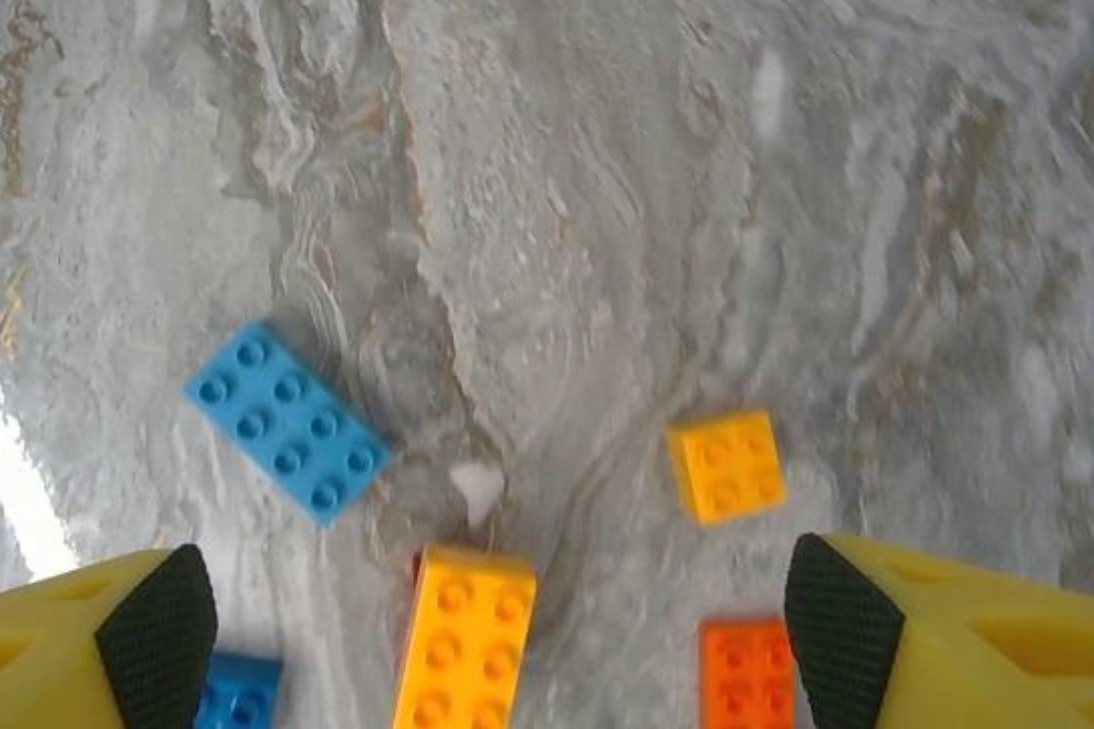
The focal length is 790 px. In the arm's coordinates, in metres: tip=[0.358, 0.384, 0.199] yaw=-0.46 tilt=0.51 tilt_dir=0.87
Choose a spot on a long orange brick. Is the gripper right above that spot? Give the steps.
Long orange brick: at (462, 651)
Going straight down, the gripper lands at: (423, 412)
Offset right in the picture: about 0.007 m
Offset up in the picture: about -0.060 m
Picture right, in the arm's axes = (cos(yaw), sin(yaw)) = (cos(-0.46), sin(-0.46)) = (0.896, -0.444)
Picture up, in the arm's axes = (-sin(yaw), cos(yaw)) = (0.444, 0.896)
Move = offset right * picture right + offset up * picture up = 0.007 * (0.896, -0.444) + (-0.060) * (0.444, 0.896) = (-0.020, -0.057) m
New position = tip + move = (0.358, 0.384) + (-0.020, -0.057) = (0.338, 0.327) m
Length of the move = sqrt((-0.020)^2 + (-0.057)^2) = 0.060 m
Lined up (within 0.02 m)? 0.060 >= 0.02, so no
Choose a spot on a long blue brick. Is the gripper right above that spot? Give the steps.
Long blue brick: at (288, 420)
Going straight down, the gripper lands at: (423, 412)
Offset right in the picture: about -0.044 m
Offset up in the picture: about 0.001 m
Picture right, in the arm's axes = (cos(yaw), sin(yaw)) = (cos(-0.46), sin(-0.46)) = (0.896, -0.444)
Picture up, in the arm's axes = (-sin(yaw), cos(yaw)) = (0.444, 0.896)
Move = offset right * picture right + offset up * picture up = -0.044 * (0.896, -0.444) + 0.001 * (0.444, 0.896) = (-0.039, 0.020) m
New position = tip + move = (0.358, 0.384) + (-0.039, 0.020) = (0.319, 0.404) m
Length of the move = sqrt((-0.039)^2 + 0.020^2) = 0.044 m
Lined up (within 0.02 m)? 0.044 >= 0.02, so no
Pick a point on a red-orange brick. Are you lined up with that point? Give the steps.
Red-orange brick: at (747, 691)
Going straight down, the gripper lands at: (423, 412)
Offset right in the picture: about 0.111 m
Offset up in the picture: about -0.101 m
Picture right, in the arm's axes = (cos(yaw), sin(yaw)) = (cos(-0.46), sin(-0.46)) = (0.896, -0.444)
Picture up, in the arm's axes = (-sin(yaw), cos(yaw)) = (0.444, 0.896)
Move = offset right * picture right + offset up * picture up = 0.111 * (0.896, -0.444) + (-0.101) * (0.444, 0.896) = (0.055, -0.140) m
New position = tip + move = (0.358, 0.384) + (0.055, -0.140) = (0.413, 0.244) m
Length of the move = sqrt(0.055^2 + (-0.140)^2) = 0.150 m
Lined up (within 0.02 m)? 0.150 >= 0.02, so no
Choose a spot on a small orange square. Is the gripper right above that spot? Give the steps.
Small orange square: at (727, 466)
Going straight down, the gripper lands at: (423, 412)
Offset right in the picture: about 0.101 m
Offset up in the picture: about -0.020 m
Picture right, in the arm's axes = (cos(yaw), sin(yaw)) = (cos(-0.46), sin(-0.46)) = (0.896, -0.444)
Picture up, in the arm's axes = (-sin(yaw), cos(yaw)) = (0.444, 0.896)
Move = offset right * picture right + offset up * picture up = 0.101 * (0.896, -0.444) + (-0.020) * (0.444, 0.896) = (0.082, -0.063) m
New position = tip + move = (0.358, 0.384) + (0.082, -0.063) = (0.440, 0.321) m
Length of the move = sqrt(0.082^2 + (-0.063)^2) = 0.103 m
Lined up (within 0.02 m)? 0.103 >= 0.02, so no
